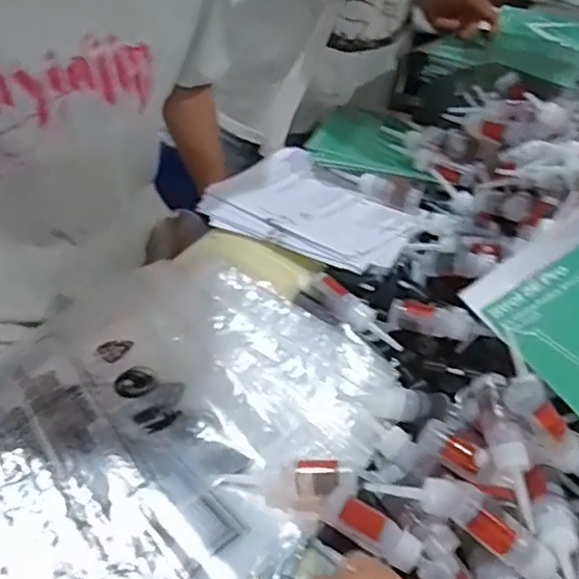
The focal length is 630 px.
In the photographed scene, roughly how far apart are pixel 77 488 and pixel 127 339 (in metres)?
0.14

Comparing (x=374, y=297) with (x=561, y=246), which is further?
(x=374, y=297)

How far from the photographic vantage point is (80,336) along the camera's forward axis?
57.2cm

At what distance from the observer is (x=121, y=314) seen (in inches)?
22.97

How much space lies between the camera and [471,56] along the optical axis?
814mm

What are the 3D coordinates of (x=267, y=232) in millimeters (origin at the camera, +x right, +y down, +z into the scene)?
(-24, -62, 681)

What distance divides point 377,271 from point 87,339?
290mm

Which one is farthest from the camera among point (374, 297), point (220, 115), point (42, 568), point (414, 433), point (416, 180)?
point (220, 115)

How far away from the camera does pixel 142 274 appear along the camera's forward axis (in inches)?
24.40

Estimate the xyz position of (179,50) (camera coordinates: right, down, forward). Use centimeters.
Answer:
(-11.9, -26.0, 68.0)

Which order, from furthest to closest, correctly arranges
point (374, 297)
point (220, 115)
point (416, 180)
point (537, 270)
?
point (220, 115), point (416, 180), point (374, 297), point (537, 270)

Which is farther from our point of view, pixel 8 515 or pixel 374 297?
pixel 374 297

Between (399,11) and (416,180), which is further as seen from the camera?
(399,11)

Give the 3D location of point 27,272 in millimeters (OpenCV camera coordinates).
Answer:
(-290, -19, 702)

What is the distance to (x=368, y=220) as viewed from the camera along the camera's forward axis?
702mm

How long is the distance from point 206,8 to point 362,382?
443mm

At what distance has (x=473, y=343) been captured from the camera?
56.0 centimetres

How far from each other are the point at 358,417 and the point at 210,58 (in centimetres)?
50.4

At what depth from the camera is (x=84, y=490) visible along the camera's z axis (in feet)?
1.52

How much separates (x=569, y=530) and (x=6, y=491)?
0.39 m

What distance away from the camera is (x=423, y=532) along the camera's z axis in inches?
16.93

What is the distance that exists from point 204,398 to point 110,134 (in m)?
0.30

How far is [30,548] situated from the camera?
433 millimetres
